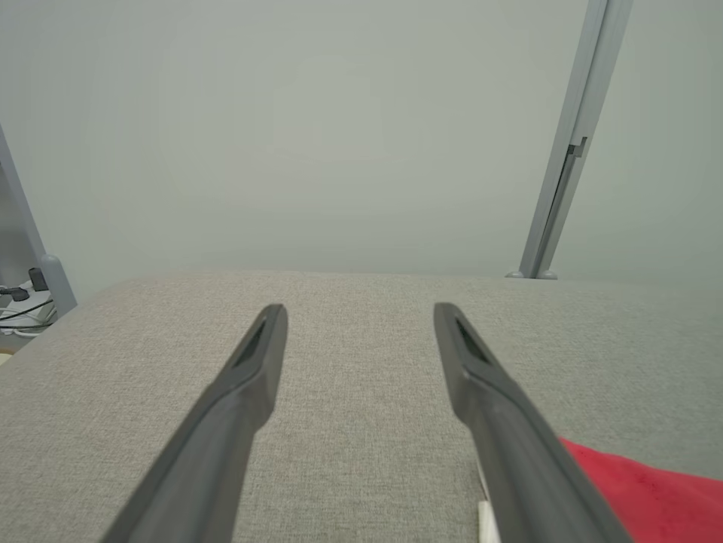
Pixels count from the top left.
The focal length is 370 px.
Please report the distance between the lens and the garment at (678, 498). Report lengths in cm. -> About 18.4 centimetres from the camera.
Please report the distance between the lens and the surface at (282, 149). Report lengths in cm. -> About 65.0 centimetres from the camera.
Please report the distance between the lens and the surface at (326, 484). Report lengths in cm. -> About 19.6 centimetres from the camera.
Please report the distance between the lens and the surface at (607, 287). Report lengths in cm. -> About 42.2 centimetres from the camera.
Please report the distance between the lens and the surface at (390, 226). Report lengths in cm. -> About 71.2 centimetres from the camera.
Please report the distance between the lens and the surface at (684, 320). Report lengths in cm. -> About 35.6 centimetres from the camera.
